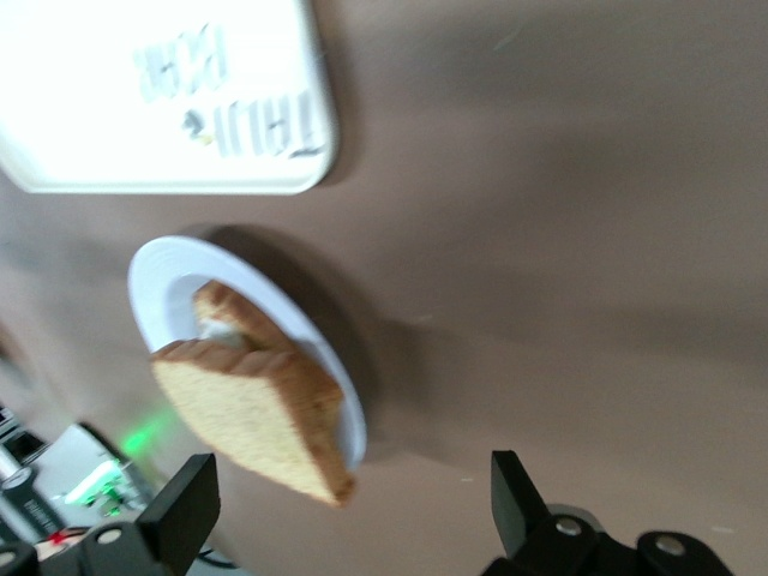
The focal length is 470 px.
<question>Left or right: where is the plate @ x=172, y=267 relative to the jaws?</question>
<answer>left</answer>
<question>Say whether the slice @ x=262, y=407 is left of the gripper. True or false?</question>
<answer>true</answer>
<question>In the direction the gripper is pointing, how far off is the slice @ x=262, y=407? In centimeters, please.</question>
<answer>10.3</answer>
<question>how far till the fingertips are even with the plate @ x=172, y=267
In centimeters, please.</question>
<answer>17.1</answer>
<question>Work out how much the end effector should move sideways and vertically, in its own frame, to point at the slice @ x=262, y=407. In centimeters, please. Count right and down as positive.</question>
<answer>(-6.0, 2.0)</answer>
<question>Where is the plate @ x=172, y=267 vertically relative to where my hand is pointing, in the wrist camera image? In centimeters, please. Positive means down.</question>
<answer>-5.7</answer>
